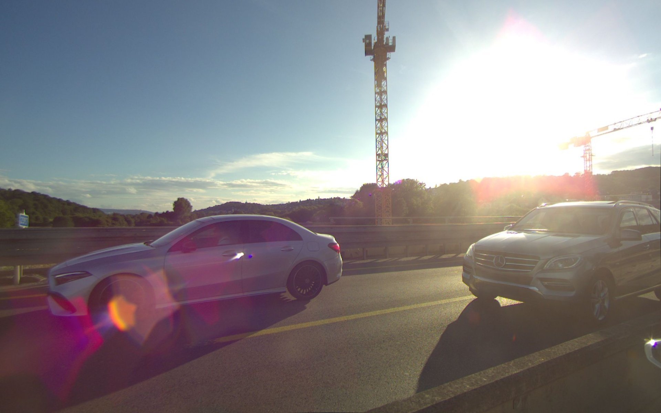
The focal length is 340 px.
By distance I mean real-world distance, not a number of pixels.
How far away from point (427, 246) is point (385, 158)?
50765 millimetres

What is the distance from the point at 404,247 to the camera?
506 inches

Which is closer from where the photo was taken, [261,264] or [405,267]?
[261,264]

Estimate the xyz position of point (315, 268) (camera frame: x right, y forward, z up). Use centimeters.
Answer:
(-31, 594, -101)

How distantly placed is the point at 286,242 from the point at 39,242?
220 inches

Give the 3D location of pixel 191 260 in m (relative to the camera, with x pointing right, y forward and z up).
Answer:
(-2.06, 4.96, -0.72)

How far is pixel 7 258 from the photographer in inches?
271

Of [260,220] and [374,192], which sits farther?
[374,192]

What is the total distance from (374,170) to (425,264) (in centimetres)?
5493

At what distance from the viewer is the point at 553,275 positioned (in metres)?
5.23

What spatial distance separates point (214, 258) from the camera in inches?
201

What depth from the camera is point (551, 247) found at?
5.36 m

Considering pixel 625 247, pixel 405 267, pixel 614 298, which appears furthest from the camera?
pixel 405 267

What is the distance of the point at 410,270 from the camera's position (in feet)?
29.1

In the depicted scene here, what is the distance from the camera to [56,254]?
23.9 ft

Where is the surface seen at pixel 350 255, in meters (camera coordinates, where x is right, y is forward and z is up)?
(0.33, 6.32, -0.84)

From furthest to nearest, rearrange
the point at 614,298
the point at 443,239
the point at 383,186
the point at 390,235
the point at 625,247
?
the point at 383,186 > the point at 443,239 > the point at 390,235 > the point at 625,247 > the point at 614,298

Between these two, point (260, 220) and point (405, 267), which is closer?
point (260, 220)

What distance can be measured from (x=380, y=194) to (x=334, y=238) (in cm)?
5690

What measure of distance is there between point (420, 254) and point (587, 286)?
7512mm

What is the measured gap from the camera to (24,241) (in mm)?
7022

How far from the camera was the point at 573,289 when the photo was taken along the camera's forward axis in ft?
16.7

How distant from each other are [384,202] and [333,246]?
190 ft
